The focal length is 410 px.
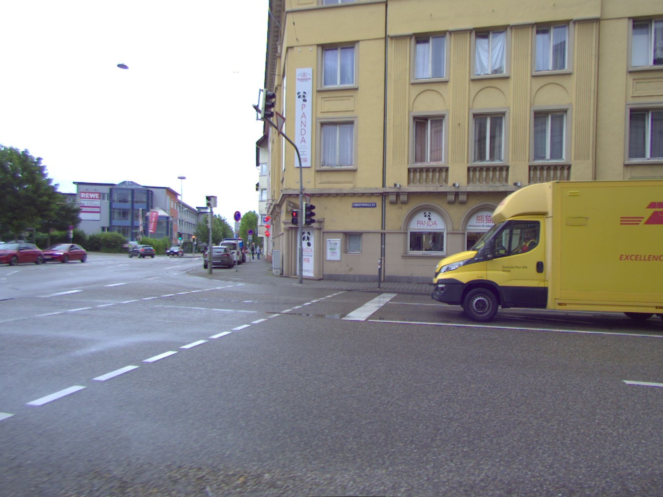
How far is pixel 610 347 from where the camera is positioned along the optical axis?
769cm

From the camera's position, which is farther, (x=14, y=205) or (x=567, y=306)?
(x=14, y=205)

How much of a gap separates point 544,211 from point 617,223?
132 centimetres

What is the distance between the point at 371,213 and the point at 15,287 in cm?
1219

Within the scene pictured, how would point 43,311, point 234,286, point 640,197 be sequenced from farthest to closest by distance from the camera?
point 234,286, point 43,311, point 640,197

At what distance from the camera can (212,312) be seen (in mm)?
9096

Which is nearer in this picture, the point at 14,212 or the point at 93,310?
the point at 93,310

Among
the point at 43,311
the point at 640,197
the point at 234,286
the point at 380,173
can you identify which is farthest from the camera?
the point at 380,173

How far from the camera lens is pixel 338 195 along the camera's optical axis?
1742 centimetres

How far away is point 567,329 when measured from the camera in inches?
292

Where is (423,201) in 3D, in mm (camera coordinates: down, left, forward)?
(-1835, -3772, 16499)

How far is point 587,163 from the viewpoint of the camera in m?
14.7

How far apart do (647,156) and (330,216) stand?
40.6 ft

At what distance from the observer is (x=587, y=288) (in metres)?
7.69

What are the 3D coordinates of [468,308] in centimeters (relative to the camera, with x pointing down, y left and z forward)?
(120, -285, 835)

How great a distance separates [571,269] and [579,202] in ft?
4.19

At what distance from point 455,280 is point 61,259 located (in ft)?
107

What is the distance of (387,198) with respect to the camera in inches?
656

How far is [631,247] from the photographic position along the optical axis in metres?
7.52

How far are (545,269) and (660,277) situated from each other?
6.70 feet

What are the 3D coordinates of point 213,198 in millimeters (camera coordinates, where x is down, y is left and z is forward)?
(-2452, 5931, 21033)

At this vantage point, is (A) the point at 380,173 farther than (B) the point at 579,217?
Yes

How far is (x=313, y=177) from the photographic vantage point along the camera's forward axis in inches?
694
